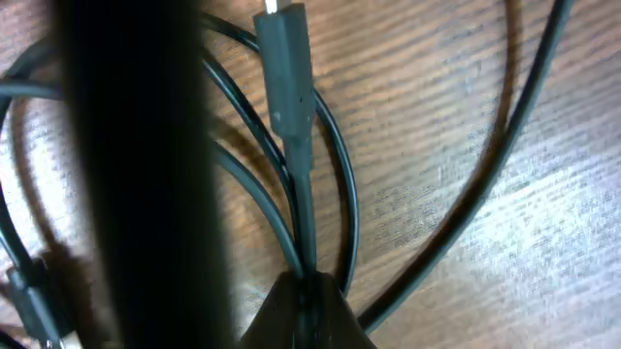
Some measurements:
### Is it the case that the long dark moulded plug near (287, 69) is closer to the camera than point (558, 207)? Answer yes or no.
Yes.

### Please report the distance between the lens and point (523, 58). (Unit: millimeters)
90

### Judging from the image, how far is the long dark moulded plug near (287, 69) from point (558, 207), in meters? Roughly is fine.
0.10

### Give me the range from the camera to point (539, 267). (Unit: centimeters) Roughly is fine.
11

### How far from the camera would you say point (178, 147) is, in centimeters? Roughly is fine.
8

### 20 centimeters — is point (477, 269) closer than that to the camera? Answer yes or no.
Yes.

